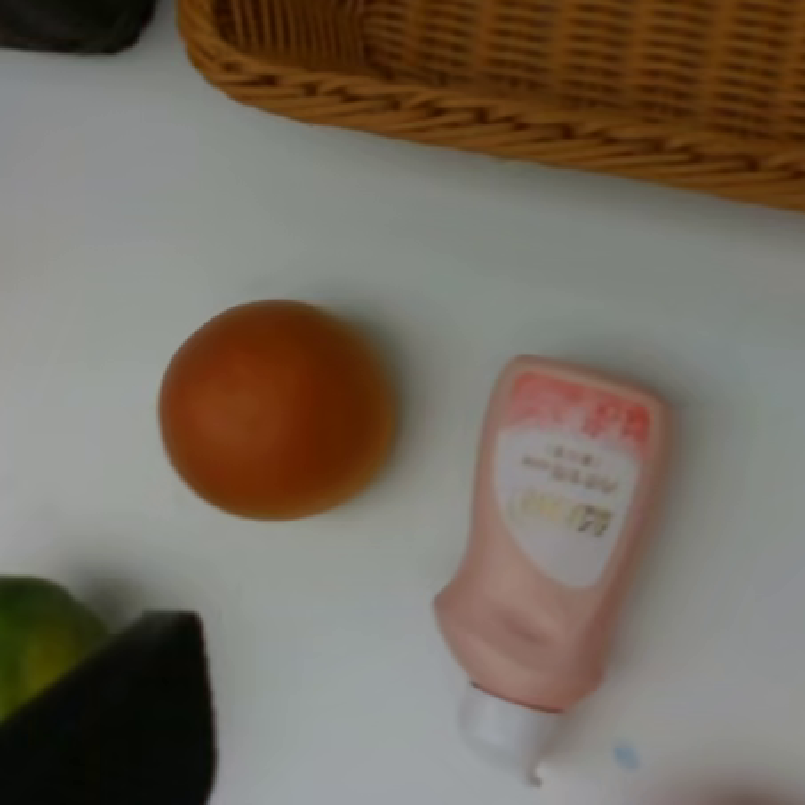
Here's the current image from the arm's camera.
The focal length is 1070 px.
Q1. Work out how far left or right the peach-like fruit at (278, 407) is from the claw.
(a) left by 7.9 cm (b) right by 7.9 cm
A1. a

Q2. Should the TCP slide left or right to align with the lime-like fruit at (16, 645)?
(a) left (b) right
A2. a

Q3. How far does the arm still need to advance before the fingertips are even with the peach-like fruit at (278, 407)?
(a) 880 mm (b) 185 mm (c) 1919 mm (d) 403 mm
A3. b

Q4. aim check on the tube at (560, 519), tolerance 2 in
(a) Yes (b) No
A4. b

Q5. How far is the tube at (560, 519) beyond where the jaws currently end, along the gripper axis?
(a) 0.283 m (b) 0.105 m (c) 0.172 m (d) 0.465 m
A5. c

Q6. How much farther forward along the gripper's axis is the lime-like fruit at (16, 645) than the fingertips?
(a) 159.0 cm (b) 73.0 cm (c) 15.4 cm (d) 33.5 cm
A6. c

